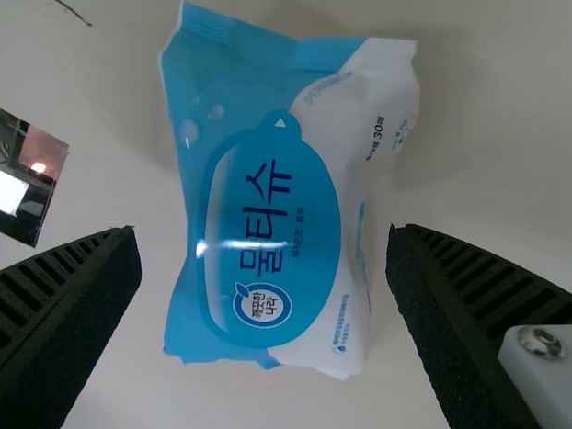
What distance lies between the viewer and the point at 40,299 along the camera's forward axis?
0.078 meters

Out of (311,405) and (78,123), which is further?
(311,405)

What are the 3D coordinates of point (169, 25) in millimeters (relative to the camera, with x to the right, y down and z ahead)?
(-50, -82, 155)

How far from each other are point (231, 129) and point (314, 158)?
2.8 centimetres

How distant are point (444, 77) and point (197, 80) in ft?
0.341

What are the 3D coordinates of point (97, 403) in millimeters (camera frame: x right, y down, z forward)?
(-109, 109, 207)

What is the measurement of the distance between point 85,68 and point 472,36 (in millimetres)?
169

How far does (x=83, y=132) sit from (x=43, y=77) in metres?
0.029

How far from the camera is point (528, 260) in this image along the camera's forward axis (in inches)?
6.64

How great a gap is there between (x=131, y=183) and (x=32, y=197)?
53 mm

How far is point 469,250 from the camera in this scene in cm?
9.5

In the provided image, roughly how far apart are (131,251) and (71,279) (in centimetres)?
2.7

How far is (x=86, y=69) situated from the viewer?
162 mm

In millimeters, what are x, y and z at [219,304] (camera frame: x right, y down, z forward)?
(-22, 30, 122)

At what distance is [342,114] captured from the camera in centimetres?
11.5

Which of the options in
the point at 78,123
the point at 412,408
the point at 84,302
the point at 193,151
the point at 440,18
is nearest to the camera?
the point at 84,302

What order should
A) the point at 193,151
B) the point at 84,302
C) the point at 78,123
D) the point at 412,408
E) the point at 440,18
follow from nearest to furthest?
1. the point at 84,302
2. the point at 193,151
3. the point at 440,18
4. the point at 78,123
5. the point at 412,408

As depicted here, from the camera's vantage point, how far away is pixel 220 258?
0.384 feet

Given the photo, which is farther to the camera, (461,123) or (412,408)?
(412,408)

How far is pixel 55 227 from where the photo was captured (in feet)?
0.598

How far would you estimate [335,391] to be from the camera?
0.193m

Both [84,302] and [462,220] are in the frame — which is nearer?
[84,302]

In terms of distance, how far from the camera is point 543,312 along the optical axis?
0.072 metres
